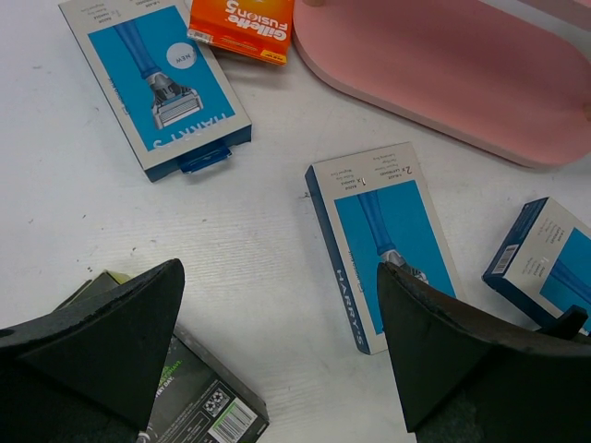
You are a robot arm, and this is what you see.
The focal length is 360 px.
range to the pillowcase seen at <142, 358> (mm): Not in frame
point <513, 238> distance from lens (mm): 393
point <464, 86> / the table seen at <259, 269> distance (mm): 307
